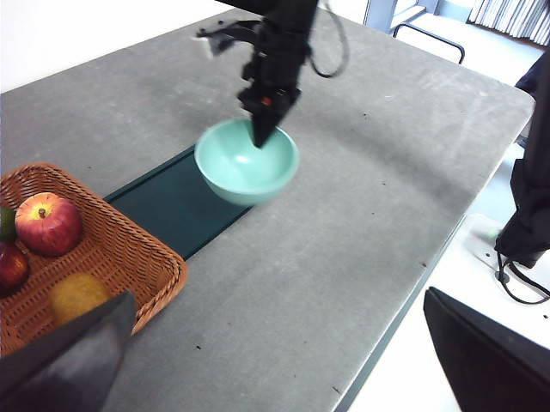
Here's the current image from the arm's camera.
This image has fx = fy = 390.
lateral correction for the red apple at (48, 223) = left
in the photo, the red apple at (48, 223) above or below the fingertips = above
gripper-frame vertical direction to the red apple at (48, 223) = down
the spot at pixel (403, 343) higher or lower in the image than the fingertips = lower
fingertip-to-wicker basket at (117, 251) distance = 16.6 inches
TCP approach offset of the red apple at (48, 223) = 12.2 inches
